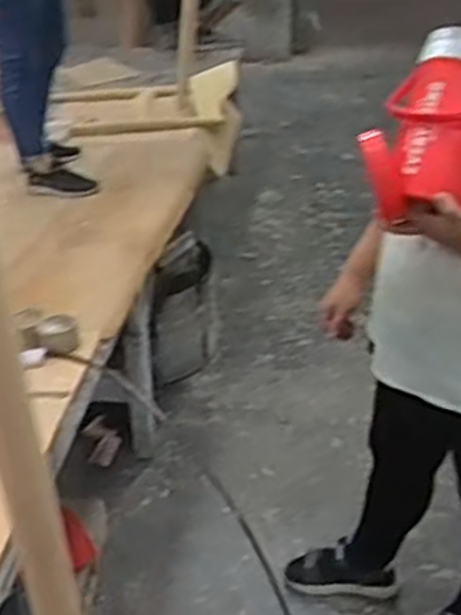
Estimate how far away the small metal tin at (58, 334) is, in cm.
173.6
